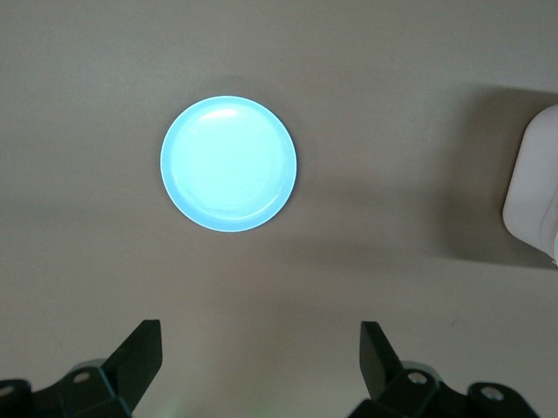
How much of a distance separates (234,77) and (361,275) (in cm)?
34.2

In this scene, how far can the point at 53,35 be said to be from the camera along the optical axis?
1.420ft

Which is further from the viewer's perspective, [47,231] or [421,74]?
[47,231]

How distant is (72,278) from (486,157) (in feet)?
2.100

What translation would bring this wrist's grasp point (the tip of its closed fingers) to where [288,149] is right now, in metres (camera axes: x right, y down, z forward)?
(0.019, -0.149, 0.298)

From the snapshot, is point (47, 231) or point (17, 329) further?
point (17, 329)

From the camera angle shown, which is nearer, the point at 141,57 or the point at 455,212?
the point at 141,57

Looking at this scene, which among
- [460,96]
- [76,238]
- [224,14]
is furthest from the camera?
[76,238]

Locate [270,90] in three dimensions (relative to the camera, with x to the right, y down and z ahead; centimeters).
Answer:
(-1.5, -16.6, 45.6)

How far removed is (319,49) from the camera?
44.6 cm

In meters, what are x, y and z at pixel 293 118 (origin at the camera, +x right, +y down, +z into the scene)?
(0.016, -0.130, 0.466)

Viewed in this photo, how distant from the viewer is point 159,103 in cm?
45.6

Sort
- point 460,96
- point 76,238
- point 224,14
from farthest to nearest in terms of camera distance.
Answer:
point 76,238 > point 460,96 > point 224,14

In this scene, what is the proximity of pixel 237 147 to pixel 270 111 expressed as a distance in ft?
0.222

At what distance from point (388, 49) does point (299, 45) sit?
11.9 cm

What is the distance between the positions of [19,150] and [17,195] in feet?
0.214

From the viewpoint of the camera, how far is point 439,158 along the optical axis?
0.484 meters

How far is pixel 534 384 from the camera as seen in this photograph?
57.9 centimetres

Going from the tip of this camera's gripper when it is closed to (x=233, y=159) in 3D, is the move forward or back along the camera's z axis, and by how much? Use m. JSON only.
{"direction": "forward", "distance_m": 0.307}

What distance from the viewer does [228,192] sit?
1.583 ft

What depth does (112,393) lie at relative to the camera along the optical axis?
96mm

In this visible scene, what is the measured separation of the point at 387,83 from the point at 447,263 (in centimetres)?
28.7

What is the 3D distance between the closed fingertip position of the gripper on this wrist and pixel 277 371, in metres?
0.442

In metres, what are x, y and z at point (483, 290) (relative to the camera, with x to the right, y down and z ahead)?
(0.322, 0.124, 0.535)

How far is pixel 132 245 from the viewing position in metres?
0.501

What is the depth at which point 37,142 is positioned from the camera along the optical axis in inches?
18.22

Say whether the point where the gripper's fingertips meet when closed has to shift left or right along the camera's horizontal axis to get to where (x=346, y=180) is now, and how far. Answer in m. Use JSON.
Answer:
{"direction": "right", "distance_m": 0.104}
